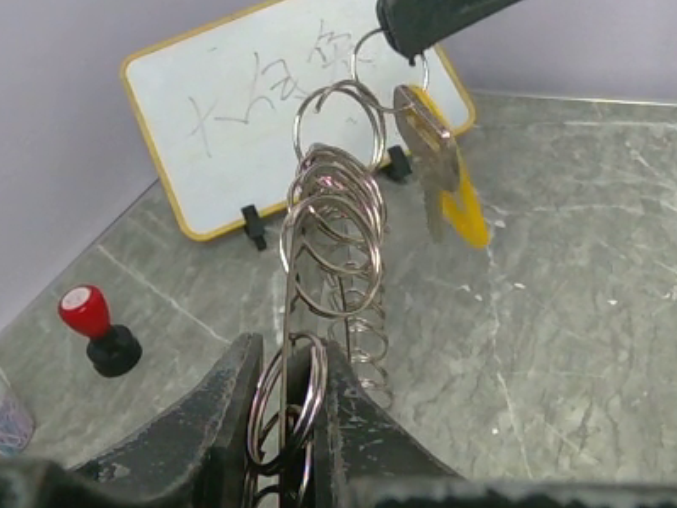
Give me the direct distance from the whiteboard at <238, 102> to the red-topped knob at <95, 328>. 26.2 centimeters
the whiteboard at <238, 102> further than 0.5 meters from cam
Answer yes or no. yes
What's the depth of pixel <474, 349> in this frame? 47.4 centimeters
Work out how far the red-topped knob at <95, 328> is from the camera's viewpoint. 51.2 centimeters
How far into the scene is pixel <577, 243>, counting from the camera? 52.6 centimeters
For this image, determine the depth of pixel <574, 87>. 73.0 centimeters
